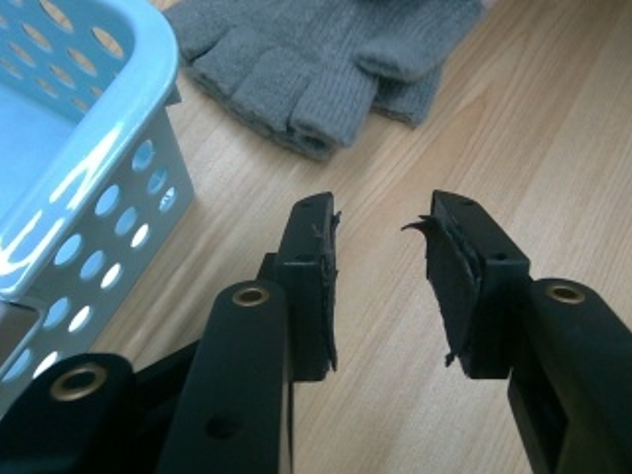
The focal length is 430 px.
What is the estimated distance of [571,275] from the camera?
0.561 feet

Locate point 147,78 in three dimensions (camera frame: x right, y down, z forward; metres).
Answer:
(-0.035, -0.033, 0.092)

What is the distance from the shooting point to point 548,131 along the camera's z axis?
0.634 feet

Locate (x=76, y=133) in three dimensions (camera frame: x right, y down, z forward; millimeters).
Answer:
(-46, -20, 87)

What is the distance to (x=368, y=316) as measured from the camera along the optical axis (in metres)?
0.16

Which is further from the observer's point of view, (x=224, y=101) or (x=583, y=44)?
(x=583, y=44)

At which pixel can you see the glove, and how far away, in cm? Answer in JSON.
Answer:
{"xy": [320, 60], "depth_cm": 19.4}

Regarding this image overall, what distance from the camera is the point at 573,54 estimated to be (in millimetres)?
209

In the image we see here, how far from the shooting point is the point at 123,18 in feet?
0.32

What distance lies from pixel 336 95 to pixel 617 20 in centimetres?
17.3

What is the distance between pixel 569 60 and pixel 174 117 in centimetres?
19.4

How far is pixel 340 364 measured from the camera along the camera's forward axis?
155 mm

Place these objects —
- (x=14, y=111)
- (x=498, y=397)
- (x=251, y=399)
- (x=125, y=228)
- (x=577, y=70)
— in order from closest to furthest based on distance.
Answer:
1. (x=251, y=399)
2. (x=125, y=228)
3. (x=498, y=397)
4. (x=14, y=111)
5. (x=577, y=70)

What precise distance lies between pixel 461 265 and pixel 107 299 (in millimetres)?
115

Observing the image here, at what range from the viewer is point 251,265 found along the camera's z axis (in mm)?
165

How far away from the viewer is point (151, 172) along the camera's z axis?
128 mm

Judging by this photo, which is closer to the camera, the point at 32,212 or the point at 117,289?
the point at 32,212

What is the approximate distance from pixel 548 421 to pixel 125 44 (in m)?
0.12
